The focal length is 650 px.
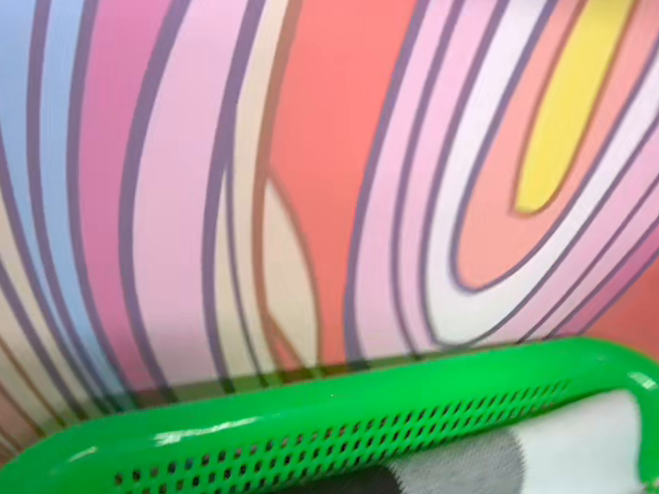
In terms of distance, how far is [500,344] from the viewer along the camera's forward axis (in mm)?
359

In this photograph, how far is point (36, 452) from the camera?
239 mm

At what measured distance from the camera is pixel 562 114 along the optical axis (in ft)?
0.89

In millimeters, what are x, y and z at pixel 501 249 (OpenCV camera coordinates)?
(79, 4, 310)

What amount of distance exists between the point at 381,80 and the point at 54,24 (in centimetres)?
10.4

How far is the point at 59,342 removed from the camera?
0.25 metres

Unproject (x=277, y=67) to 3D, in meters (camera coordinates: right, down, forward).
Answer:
(-0.017, -0.051, 0.219)

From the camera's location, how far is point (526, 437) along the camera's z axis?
33.4 cm

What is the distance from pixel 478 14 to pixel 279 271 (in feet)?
0.37

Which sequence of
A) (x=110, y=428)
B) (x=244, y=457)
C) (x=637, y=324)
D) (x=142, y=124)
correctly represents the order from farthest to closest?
(x=637, y=324) > (x=244, y=457) > (x=110, y=428) > (x=142, y=124)

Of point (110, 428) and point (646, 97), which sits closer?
point (110, 428)

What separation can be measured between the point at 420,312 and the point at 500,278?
4.2cm

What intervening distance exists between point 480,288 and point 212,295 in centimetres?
13.4

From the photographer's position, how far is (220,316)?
0.28 m

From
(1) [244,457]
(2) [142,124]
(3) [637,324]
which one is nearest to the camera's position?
(2) [142,124]

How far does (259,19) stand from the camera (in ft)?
0.68

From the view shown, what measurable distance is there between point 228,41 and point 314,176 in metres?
0.06

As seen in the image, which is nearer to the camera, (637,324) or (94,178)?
(94,178)

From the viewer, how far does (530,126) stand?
10.60 inches

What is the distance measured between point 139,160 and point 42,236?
0.142ft

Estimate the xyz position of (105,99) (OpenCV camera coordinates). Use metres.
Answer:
(-0.069, -0.040, 0.206)

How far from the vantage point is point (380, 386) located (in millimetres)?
305
